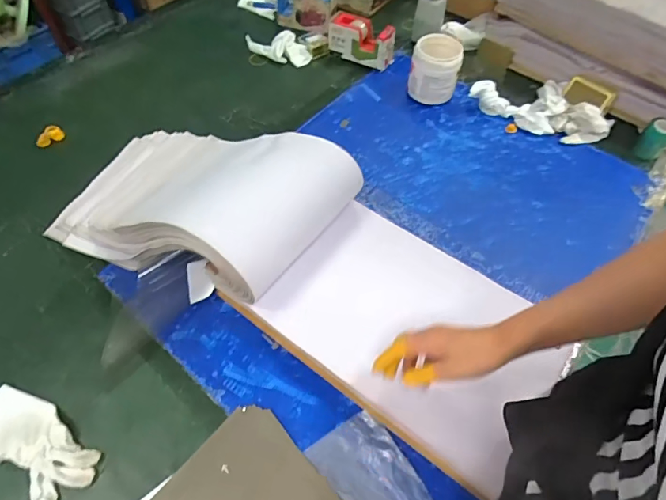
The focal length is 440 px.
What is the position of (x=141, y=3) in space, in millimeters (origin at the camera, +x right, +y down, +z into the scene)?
(-858, -1107, 1975)

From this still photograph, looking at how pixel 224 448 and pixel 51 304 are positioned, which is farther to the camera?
pixel 51 304

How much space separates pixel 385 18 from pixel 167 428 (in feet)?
3.429

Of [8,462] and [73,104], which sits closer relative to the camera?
[8,462]

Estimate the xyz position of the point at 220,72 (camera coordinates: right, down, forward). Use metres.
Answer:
(-0.256, -0.403, 0.999)

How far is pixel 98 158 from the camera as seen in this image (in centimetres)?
85.1

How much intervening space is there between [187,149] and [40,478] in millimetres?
532

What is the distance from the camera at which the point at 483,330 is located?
18.48 inches

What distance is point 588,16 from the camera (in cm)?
85.9

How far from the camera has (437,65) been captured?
2.826 feet

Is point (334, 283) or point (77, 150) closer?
point (334, 283)

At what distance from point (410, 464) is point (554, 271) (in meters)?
0.381

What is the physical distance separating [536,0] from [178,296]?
90.2 cm

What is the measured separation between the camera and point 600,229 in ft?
2.505

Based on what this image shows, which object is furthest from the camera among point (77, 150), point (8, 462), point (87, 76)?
point (87, 76)

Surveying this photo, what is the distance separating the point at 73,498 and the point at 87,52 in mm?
906

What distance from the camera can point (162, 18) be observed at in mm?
1057

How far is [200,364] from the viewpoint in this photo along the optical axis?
2.025 feet

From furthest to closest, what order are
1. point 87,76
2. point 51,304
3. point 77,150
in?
point 87,76, point 77,150, point 51,304

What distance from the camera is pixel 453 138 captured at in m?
0.876

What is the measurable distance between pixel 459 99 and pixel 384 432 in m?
0.699

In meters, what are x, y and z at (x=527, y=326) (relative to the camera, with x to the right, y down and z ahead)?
(0.198, 0.078, 0.447)

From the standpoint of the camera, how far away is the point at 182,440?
1.842ft
